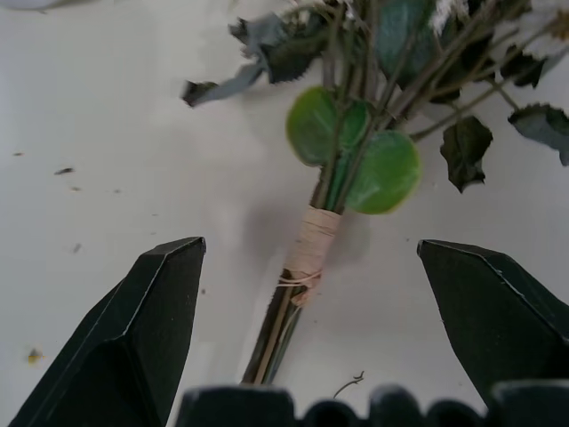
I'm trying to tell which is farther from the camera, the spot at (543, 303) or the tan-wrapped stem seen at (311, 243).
The tan-wrapped stem seen at (311, 243).

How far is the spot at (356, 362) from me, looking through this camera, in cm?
13.1 cm.

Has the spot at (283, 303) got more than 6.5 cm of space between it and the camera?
Yes.

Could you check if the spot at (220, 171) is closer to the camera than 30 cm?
Yes.

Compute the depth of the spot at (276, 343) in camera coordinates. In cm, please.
12.4 cm.

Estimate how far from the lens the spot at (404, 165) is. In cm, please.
11.3 cm.

